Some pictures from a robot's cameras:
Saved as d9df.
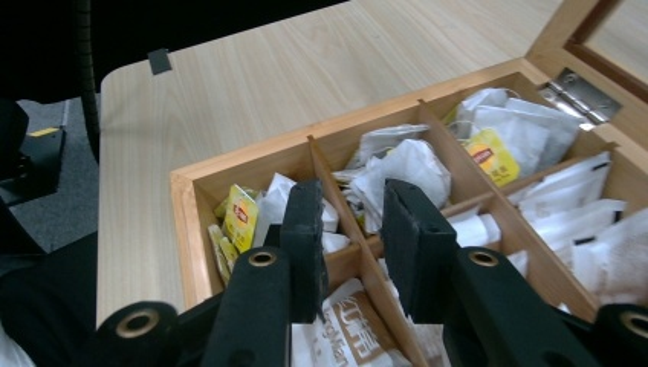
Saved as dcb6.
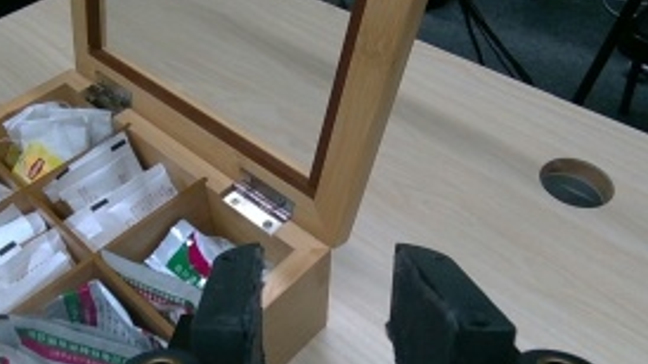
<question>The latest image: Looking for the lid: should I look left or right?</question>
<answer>left</answer>
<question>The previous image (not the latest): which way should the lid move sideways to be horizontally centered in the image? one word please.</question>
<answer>left</answer>
